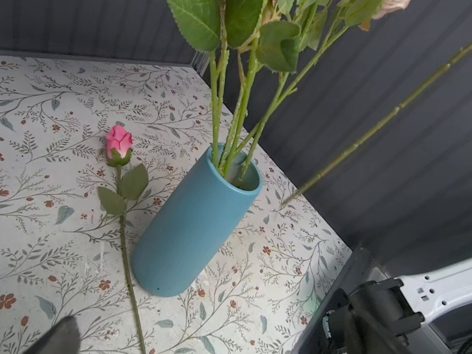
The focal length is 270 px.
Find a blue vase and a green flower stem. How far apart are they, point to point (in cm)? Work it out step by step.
Blue vase: pixel (193, 225), depth ≈ 29.9 cm
Green flower stem: pixel (122, 223), depth ≈ 42.5 cm
Difference in the image plane ≈ 12.1 cm
Depth difference = 42.5 - 29.9 = 12.6 cm
Total distance = √(difference in the image plane² + depth difference²) = √(12.1² + 12.6²) = 17.5 cm
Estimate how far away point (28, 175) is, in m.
0.405
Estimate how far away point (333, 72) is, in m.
0.690
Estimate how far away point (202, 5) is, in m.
0.180
